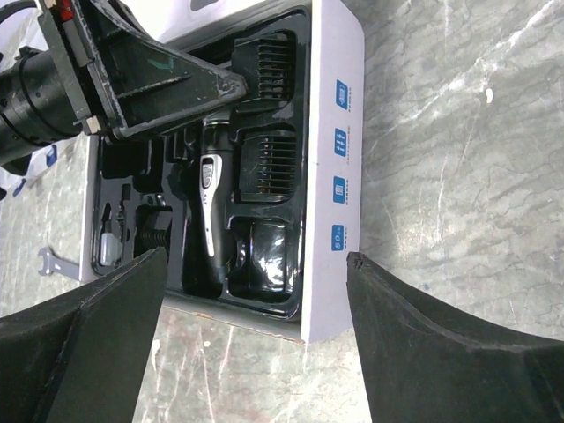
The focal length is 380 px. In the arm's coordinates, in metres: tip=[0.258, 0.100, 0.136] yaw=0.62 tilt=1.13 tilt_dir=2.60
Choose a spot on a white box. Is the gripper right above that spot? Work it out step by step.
White box: pixel (337, 40)
Spot straight below the gripper: (389, 255)
Gap right in the image ≈ -0.008 m
Gap up in the image ≈ 0.130 m
Image right, in the arm's axes = (cos(yaw), sin(yaw)) = (cos(0.62), sin(0.62)) = (0.814, 0.581)
Image up, in the arm's axes = (-sin(yaw), cos(yaw)) = (-0.581, 0.814)
Move = gap right × image right + gap up × image up = -0.008 × (0.814, 0.581) + 0.130 × (-0.581, 0.814) = (-0.082, 0.101) m
Goal = tip + move = (0.258, 0.100) + (-0.082, 0.101) = (0.176, 0.201) m
Distance to move = √((-0.082)² + 0.101²) = 0.130 m
Lined up (within 0.02 m)? 0.130 ≥ 0.02, so no
